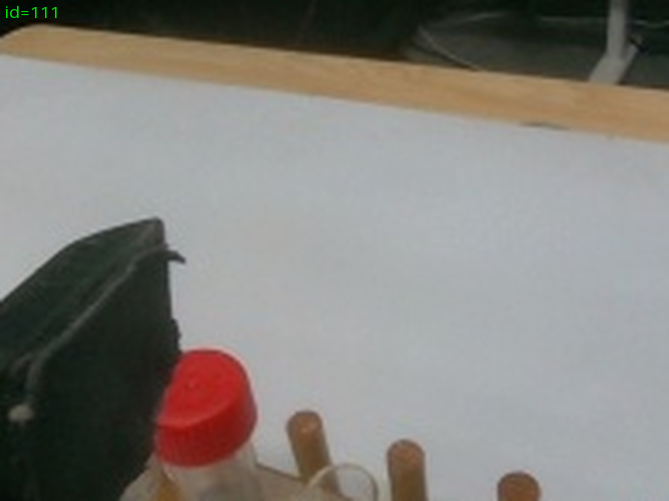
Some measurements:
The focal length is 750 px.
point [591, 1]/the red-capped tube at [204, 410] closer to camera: the red-capped tube at [204, 410]
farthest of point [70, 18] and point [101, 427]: point [70, 18]
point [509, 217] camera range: 374mm
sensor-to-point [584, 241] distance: 351mm
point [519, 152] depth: 418mm
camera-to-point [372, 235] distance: 382mm
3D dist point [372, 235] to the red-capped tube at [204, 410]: 251mm
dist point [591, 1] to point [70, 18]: 1386mm
